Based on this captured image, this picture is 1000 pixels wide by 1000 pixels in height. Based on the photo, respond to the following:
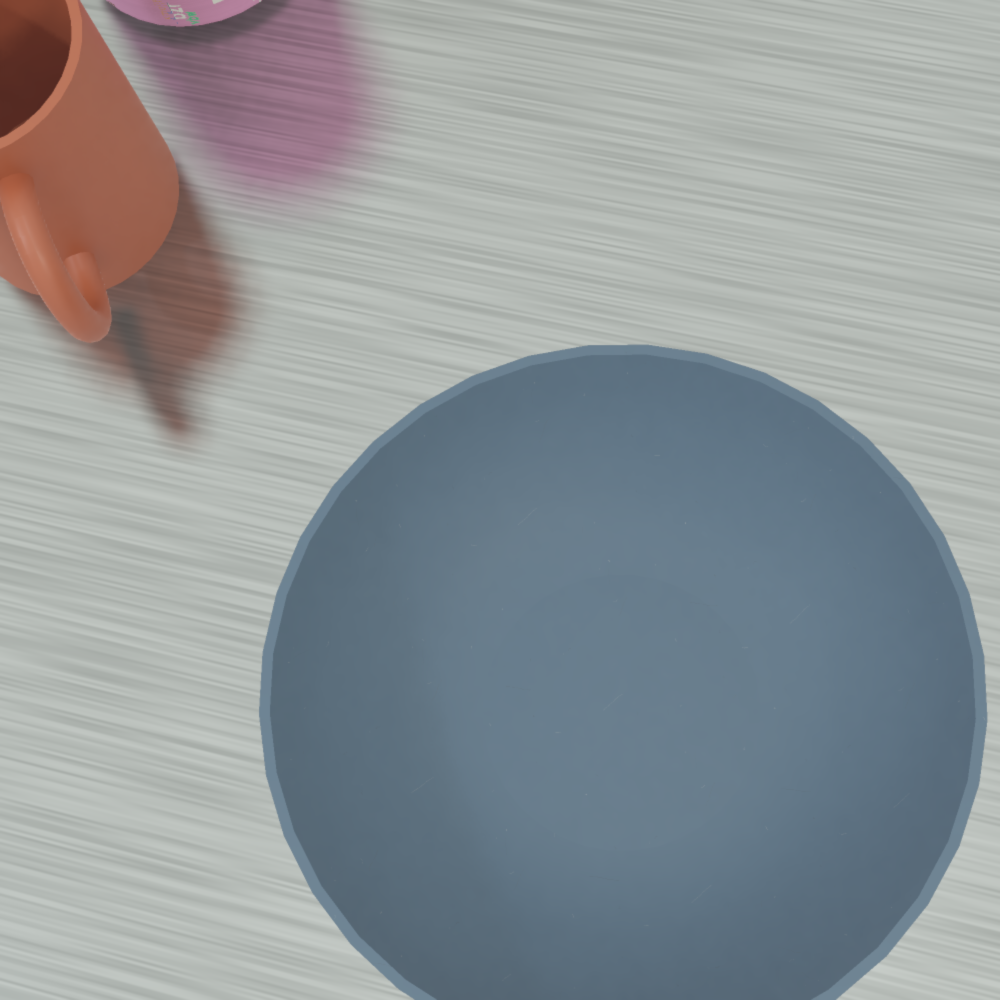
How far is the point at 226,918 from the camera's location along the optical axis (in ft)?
1.631

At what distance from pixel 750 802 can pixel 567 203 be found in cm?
19.6

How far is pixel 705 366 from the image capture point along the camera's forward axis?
478 mm

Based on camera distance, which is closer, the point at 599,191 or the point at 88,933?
the point at 88,933

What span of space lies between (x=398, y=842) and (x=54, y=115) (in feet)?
0.723

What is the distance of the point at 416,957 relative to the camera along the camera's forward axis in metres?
0.453

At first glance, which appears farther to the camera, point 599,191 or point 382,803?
point 599,191

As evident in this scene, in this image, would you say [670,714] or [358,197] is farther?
[358,197]

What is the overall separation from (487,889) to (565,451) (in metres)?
0.127

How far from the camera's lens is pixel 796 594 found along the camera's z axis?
497 millimetres

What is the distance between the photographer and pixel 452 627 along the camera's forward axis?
0.507 m

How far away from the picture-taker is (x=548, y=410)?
0.495 metres

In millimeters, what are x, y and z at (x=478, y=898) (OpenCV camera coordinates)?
(-6, 111, 478)

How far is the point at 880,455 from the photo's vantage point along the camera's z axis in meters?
0.466

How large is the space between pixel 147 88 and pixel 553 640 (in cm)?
23.2

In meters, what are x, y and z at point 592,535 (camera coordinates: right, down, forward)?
(0.028, 0.011, 0.512)

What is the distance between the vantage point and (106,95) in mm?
489
